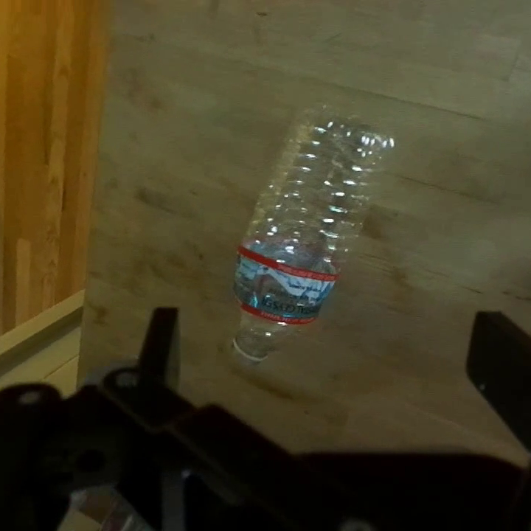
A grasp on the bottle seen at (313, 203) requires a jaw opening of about 65 mm.
